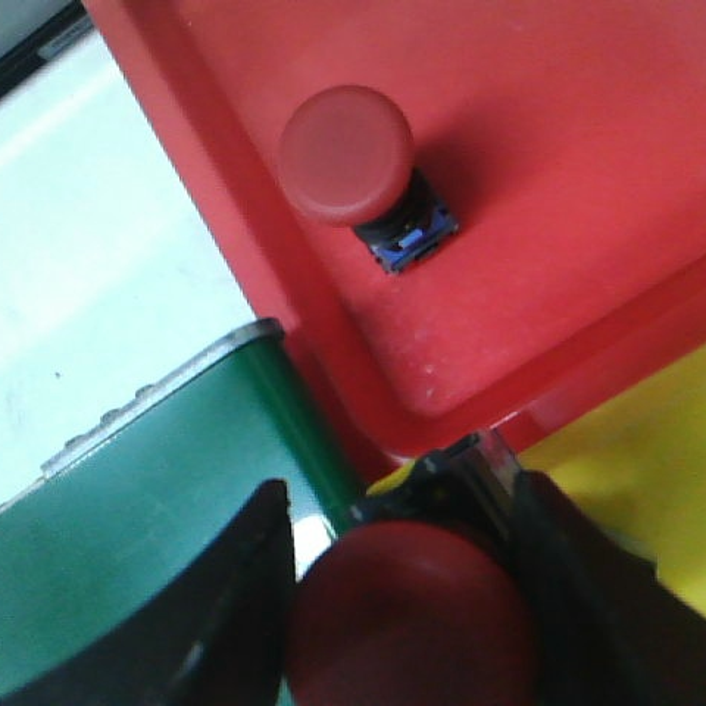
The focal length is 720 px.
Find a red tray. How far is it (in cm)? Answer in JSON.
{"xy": [649, 165], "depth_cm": 25.0}
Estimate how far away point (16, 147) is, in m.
0.32
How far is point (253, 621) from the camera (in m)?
0.09
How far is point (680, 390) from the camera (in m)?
0.24
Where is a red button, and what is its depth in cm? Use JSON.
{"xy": [346, 147], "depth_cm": 19.7}
